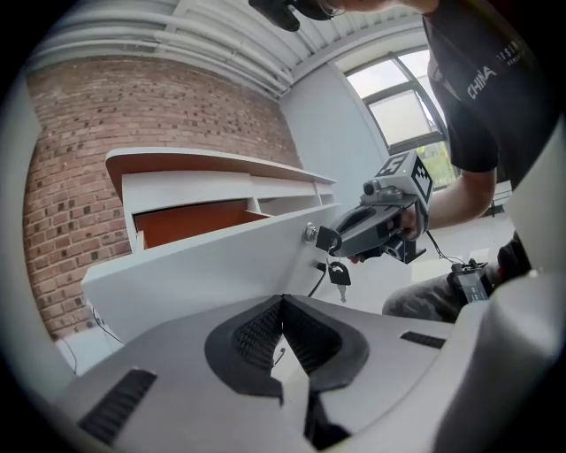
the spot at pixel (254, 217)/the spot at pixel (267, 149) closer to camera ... the spot at pixel (254, 217)
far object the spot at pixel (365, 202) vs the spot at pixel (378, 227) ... the spot at pixel (365, 202)
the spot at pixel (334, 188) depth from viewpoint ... 1797 mm
